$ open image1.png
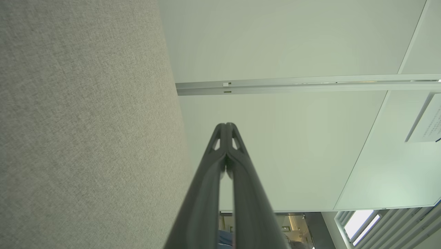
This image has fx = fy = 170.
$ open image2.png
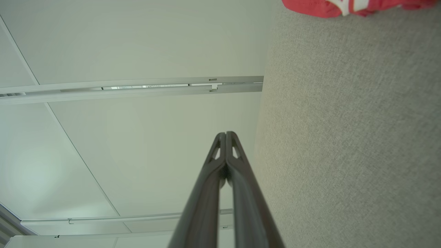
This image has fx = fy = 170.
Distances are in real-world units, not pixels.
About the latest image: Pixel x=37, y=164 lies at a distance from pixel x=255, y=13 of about 131.3 centimetres.
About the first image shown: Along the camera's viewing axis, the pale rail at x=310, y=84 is 75.1 centimetres out.
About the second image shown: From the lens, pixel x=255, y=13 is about 61.7 centimetres away.
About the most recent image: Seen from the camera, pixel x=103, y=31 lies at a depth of 60.9 centimetres.
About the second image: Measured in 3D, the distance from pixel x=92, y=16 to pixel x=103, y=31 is 5.5 centimetres.
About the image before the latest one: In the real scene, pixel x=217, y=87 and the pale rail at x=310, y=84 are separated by 41.5 centimetres, point to point.
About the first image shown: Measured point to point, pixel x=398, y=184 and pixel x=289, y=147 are 88.3 centimetres apart.
